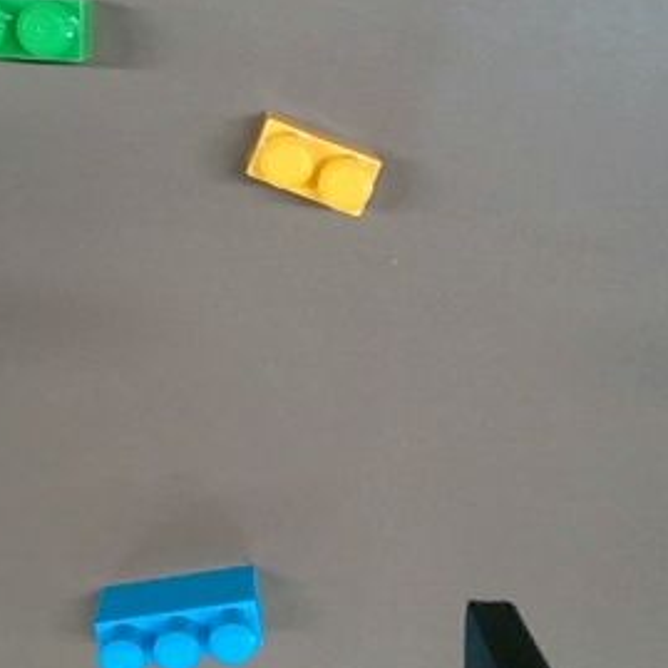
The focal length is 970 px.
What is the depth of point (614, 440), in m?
0.57
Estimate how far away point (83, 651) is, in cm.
59.9
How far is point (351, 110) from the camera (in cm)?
51.7
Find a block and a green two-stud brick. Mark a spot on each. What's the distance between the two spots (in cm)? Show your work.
Block: pixel (170, 622), depth ≈ 54.9 cm
Green two-stud brick: pixel (21, 26), depth ≈ 45.3 cm
Gap in the image plane ≈ 32.4 cm
Depth gap = 54.9 − 45.3 = 9.6 cm
Total distance = √(gap in the image plane² + depth gap²) = √(32.4² + 9.6²) = 33.8 cm
